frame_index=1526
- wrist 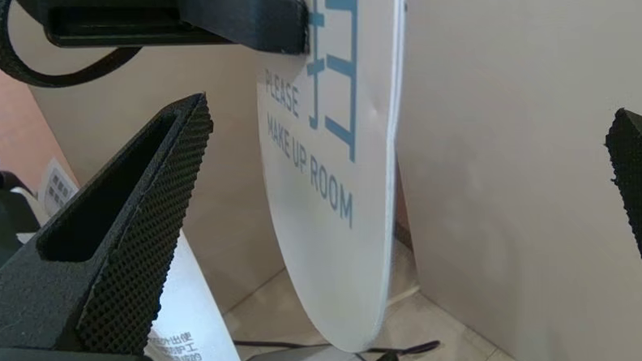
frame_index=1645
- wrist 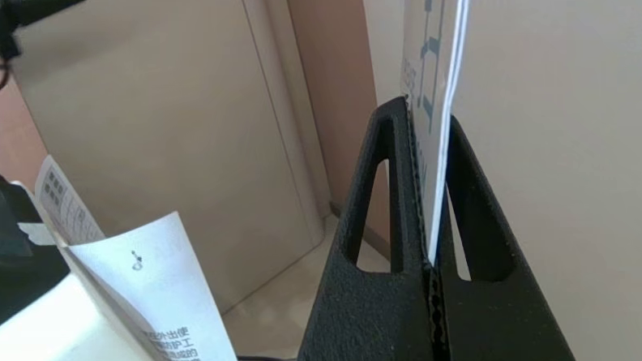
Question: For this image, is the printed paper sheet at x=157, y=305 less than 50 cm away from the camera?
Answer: yes

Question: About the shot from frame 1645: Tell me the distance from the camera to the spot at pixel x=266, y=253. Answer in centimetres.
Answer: 105.2 cm

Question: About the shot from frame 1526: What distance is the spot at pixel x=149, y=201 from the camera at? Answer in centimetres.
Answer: 9.1 cm

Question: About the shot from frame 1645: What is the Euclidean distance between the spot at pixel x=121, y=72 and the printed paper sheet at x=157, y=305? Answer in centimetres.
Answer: 50.6 cm

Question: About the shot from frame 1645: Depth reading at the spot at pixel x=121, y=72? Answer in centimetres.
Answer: 70.1 cm

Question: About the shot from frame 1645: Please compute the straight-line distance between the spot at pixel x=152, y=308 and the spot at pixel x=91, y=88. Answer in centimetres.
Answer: 49.9 cm

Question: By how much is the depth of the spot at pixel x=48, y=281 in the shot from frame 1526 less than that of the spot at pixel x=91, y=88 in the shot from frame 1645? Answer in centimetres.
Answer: 61.4 cm

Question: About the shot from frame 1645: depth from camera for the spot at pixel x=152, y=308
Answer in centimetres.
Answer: 27.4 cm

